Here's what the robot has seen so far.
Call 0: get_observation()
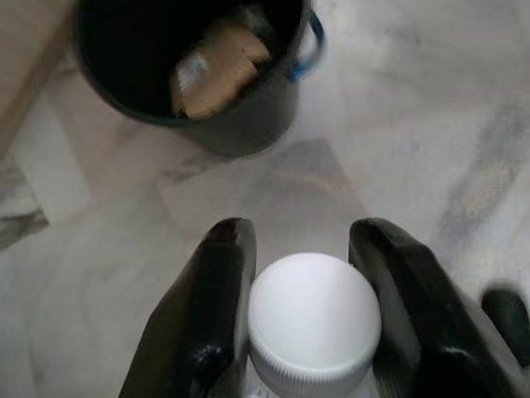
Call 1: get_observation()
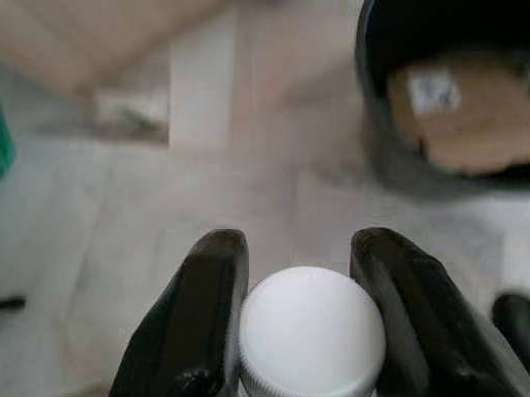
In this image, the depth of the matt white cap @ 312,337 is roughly 7 cm.
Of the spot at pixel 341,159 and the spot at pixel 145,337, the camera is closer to the spot at pixel 145,337.
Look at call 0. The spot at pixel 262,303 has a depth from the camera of 7 cm.
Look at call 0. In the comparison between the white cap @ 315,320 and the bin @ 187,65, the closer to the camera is the white cap.
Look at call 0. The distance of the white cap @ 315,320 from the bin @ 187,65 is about 62 cm.
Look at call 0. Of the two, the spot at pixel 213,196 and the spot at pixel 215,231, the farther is the spot at pixel 213,196.
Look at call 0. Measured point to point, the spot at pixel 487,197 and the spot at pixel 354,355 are 67 cm apart.
